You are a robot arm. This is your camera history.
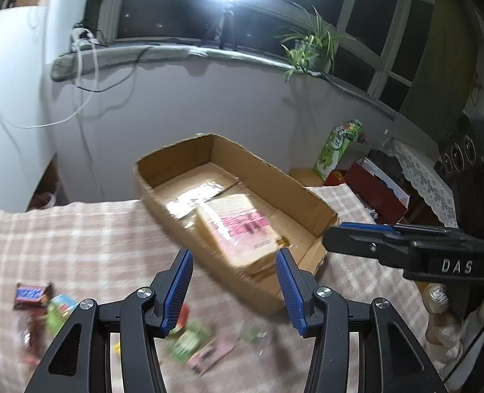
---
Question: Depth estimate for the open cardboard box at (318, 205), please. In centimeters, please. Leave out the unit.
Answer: 28.0

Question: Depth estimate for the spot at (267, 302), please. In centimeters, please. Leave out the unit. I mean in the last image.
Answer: 17.5

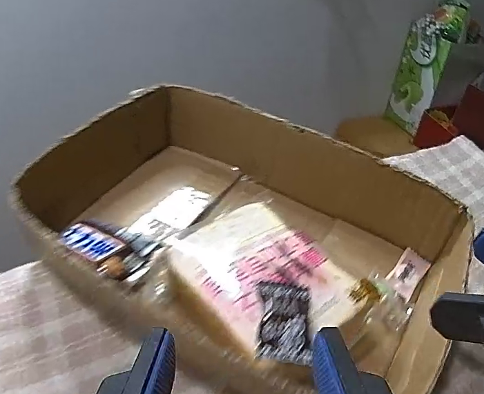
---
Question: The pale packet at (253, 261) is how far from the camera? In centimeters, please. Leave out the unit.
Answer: 22.2

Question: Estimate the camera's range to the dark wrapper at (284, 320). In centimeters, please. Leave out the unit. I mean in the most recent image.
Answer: 18.3

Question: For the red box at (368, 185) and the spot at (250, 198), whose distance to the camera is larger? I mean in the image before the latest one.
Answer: red box at (368, 185)

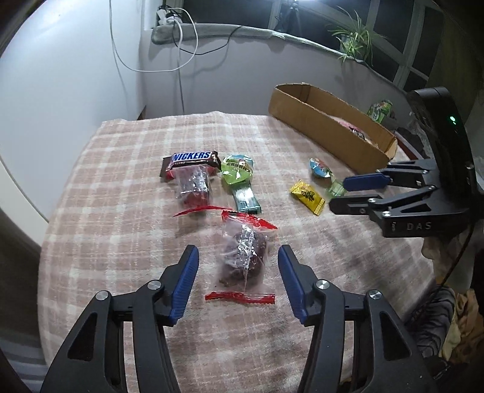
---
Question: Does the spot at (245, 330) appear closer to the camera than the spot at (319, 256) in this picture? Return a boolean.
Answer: True

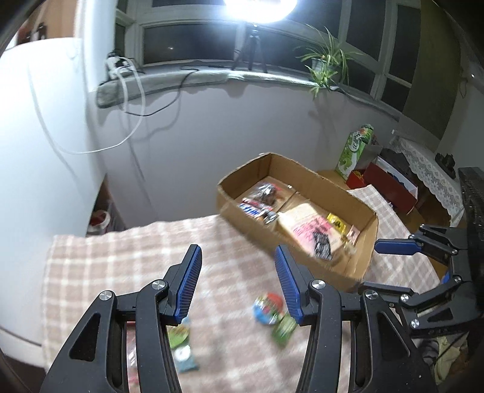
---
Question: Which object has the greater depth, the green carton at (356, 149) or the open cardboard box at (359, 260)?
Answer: green carton

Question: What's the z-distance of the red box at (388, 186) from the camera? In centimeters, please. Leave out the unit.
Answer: 63.7

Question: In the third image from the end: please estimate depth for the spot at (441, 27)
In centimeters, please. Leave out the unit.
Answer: 72.4

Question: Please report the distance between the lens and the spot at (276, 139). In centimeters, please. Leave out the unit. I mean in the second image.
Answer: 30.6

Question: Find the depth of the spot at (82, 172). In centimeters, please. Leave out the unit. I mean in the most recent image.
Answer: 38.6

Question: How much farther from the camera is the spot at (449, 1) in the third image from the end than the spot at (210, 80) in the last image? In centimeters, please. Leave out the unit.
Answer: 27.7

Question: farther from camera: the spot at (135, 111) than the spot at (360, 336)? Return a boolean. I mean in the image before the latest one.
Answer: True

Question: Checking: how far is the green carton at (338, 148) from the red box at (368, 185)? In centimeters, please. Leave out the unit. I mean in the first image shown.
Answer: 21.2

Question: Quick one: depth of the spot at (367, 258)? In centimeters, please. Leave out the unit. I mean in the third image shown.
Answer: 17.0

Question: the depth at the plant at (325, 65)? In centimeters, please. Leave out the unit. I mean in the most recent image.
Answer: 46.6

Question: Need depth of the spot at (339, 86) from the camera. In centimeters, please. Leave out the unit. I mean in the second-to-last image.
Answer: 63.4

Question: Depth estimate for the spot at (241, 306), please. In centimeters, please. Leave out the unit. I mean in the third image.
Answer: 13.2

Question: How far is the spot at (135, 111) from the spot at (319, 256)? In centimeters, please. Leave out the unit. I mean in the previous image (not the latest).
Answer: 63.4

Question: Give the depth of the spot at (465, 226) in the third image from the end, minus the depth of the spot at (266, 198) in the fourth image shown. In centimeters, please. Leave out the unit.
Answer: -7.3

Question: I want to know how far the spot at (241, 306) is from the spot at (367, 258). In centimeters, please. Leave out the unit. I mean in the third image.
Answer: 15.2

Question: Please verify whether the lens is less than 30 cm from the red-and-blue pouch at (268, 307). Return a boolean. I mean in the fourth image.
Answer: True

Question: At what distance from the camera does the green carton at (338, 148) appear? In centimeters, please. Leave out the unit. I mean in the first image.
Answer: 79.3

